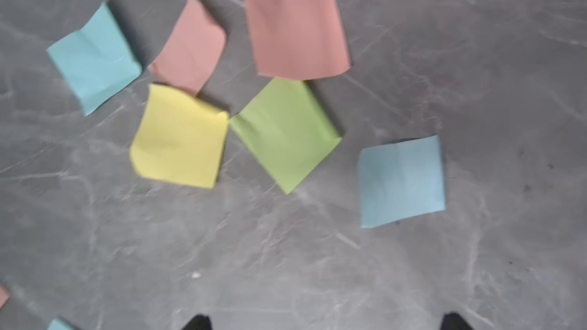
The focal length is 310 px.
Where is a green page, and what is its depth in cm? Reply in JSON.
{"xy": [284, 127], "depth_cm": 24.4}
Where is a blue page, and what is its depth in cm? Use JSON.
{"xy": [400, 169], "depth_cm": 23.1}
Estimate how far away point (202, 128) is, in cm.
25.3
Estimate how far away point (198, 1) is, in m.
0.27
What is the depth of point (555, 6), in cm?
22.8
